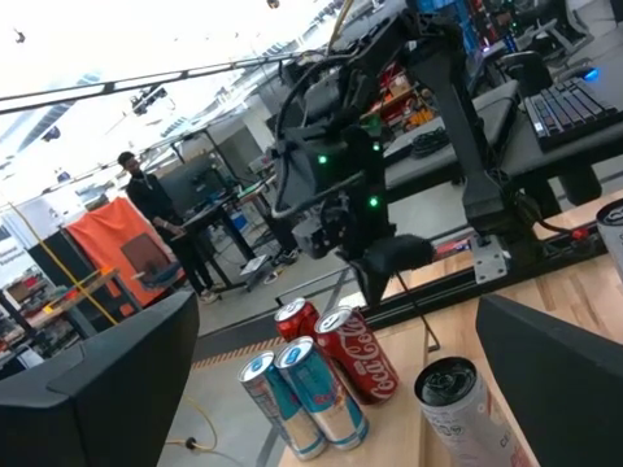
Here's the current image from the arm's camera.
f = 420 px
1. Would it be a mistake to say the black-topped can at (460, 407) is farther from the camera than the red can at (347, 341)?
yes
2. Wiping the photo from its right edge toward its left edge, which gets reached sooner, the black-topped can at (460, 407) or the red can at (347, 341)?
the black-topped can
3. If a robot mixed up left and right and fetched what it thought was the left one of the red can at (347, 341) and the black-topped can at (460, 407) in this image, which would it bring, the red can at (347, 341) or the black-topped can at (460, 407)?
the black-topped can
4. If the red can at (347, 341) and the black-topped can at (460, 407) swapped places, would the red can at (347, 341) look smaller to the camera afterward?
no
